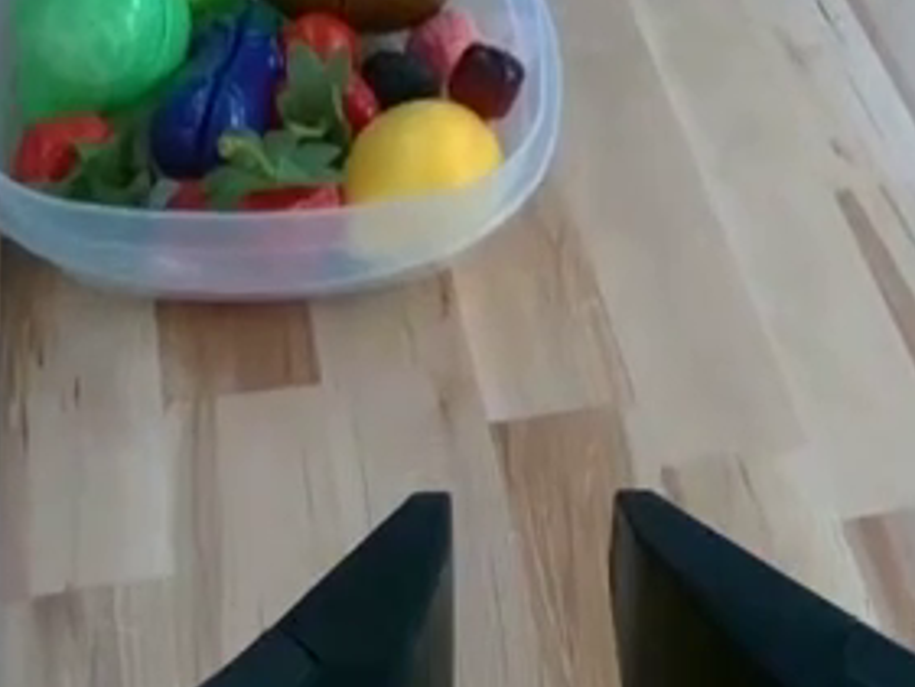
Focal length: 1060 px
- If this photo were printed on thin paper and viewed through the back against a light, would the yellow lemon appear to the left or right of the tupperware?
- left
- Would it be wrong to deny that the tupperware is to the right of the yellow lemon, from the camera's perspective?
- no
